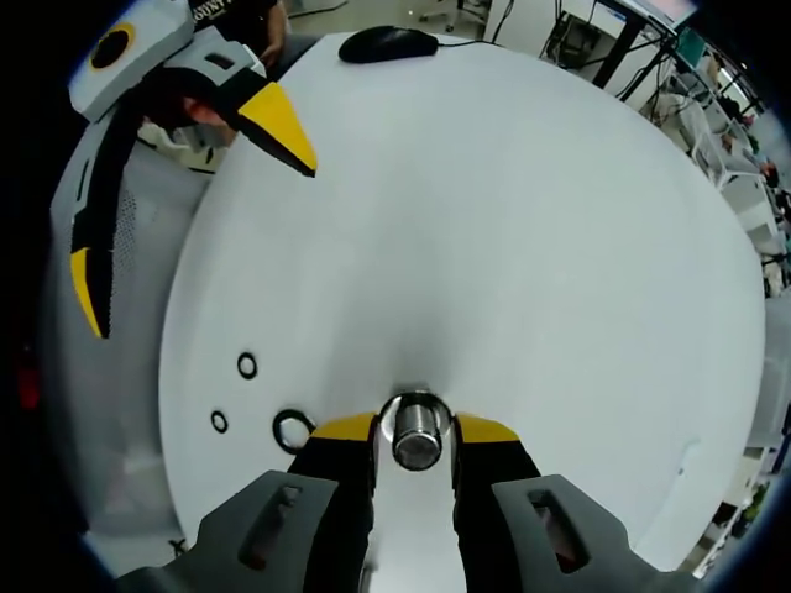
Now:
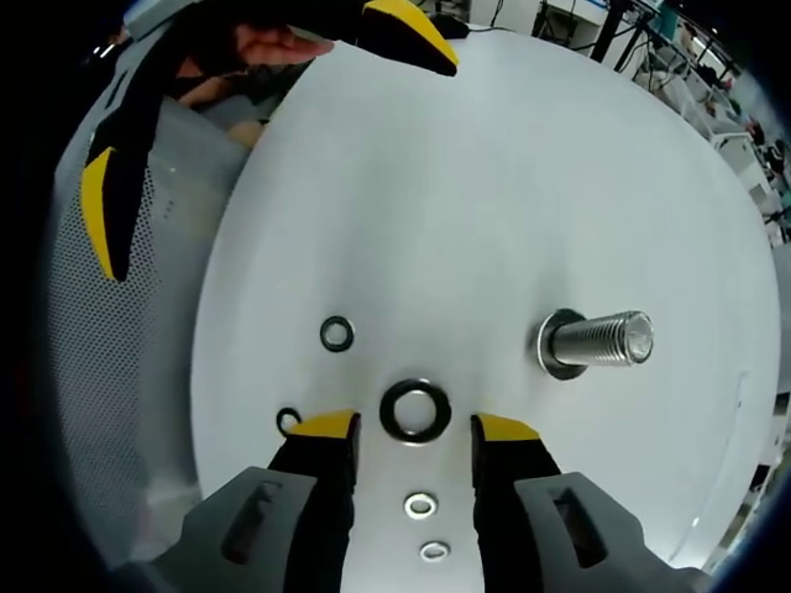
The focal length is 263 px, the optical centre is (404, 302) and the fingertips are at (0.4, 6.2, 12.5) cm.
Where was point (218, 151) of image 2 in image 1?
[177, 187]
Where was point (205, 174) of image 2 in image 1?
[167, 205]
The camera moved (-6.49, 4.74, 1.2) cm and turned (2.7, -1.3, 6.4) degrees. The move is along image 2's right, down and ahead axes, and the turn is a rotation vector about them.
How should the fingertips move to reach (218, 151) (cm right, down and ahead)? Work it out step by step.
In image 1: (177, 187)
Lens distortion: too large to triangulate
Depth by eye: about 14.4 cm
Right of the camera: about -14.9 cm
Down from the camera: about -12.1 cm
From the fingertips = (right, down, depth) - fingertips = (-14.9, -12.1, 14.4) - (0.4, 6.2, 12.5) = (-15.3, -18.3, 1.9) cm
Is that point where the fingertips would close? no
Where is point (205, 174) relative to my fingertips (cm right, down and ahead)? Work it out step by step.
In image 1: (167, 205)
Lens distortion: too large to triangulate
Depth by eye: about 14.1 cm
Right of the camera: about -15.4 cm
Down from the camera: about -9.8 cm
From the fingertips = (right, down, depth) - fingertips = (-15.4, -9.8, 14.1) - (0.4, 6.2, 12.5) = (-15.8, -16.0, 1.6) cm
Is that point where the fingertips would close? no
